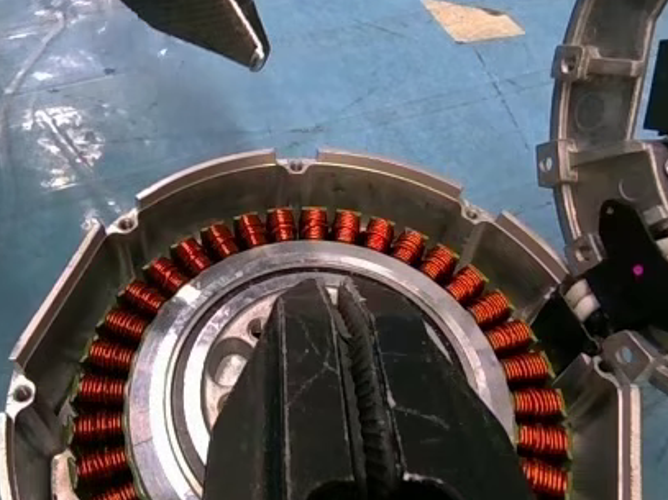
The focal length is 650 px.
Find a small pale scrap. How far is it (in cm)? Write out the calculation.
Location: (468, 25)
Edge pixels: (433, 17), (518, 35)
Span in pixels = sqrt((518 - 433)^2 + (35 - 17)^2) = 87 px
Physical span: about 2.7 cm
Depth = focal length * physical span / span in pixels = 650 * 2.7 / 87 = 20.2 cm
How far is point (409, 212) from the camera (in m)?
0.122
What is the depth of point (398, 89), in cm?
18.8
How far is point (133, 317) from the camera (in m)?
0.109
